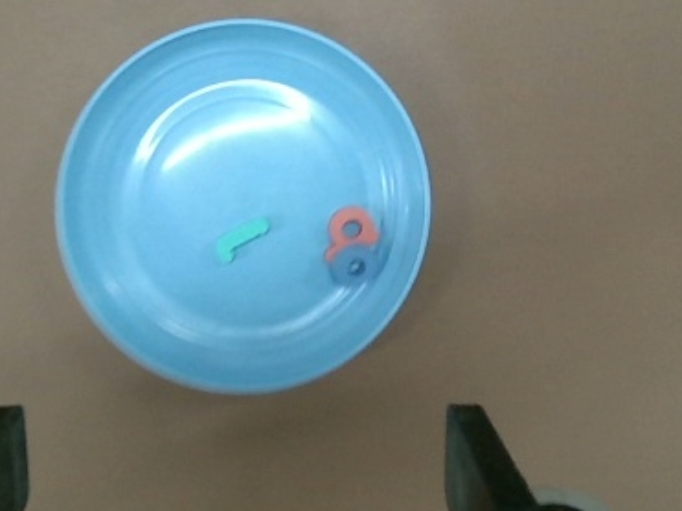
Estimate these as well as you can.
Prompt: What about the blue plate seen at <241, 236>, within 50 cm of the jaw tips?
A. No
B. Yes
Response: B

